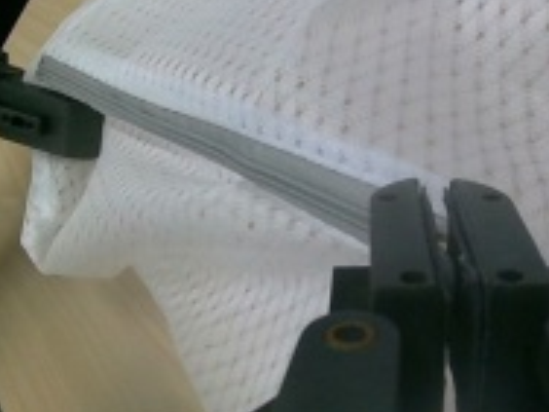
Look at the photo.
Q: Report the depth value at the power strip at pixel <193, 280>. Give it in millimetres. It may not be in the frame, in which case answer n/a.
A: n/a
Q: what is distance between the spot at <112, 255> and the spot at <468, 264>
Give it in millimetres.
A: 173
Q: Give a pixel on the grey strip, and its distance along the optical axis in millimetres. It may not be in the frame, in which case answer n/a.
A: <232, 153>, 178 millimetres
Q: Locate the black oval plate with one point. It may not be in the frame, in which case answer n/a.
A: n/a
